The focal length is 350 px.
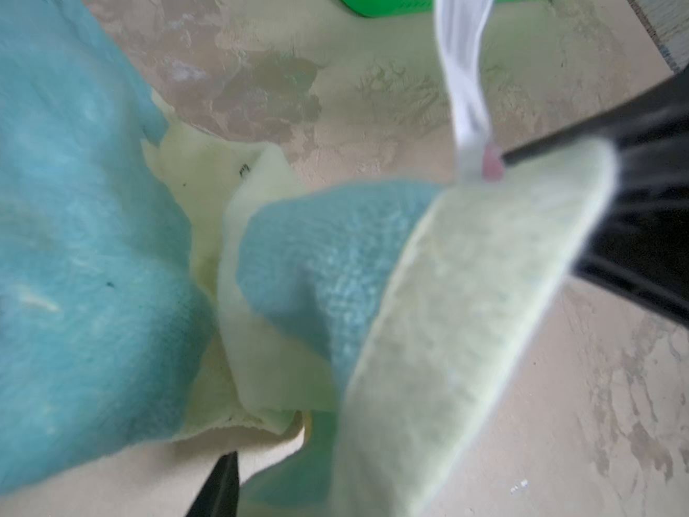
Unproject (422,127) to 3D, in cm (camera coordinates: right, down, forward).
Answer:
(5.7, -9.4, 27.4)

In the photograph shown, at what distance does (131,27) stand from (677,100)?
0.797ft

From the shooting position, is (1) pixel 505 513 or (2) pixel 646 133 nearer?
(2) pixel 646 133

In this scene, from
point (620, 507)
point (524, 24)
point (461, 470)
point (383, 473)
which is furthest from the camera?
point (524, 24)

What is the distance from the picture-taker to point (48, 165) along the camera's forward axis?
0.231ft

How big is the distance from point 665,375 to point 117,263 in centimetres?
42.2

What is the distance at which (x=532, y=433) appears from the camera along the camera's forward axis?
0.265m

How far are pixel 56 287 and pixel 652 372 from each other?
1.368 ft

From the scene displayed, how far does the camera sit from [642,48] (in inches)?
17.73

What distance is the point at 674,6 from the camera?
482mm

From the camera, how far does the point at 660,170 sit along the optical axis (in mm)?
77

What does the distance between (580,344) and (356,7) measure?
295 mm

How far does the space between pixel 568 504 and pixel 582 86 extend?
0.346 metres

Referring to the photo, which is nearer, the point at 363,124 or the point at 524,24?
the point at 363,124

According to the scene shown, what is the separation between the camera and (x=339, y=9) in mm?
260

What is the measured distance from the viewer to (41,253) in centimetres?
6.4

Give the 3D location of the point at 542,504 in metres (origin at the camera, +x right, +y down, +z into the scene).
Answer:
(0.125, 0.147, 0.257)

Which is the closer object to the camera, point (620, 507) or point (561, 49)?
point (620, 507)

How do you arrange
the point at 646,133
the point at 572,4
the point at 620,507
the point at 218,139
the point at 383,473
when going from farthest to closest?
the point at 572,4 → the point at 620,507 → the point at 218,139 → the point at 646,133 → the point at 383,473

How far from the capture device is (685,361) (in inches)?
14.04

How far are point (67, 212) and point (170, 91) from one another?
0.500 ft

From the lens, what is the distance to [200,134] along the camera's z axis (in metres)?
0.192

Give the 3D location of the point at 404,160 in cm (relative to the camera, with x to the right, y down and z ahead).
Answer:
(4.2, -6.7, 26.0)
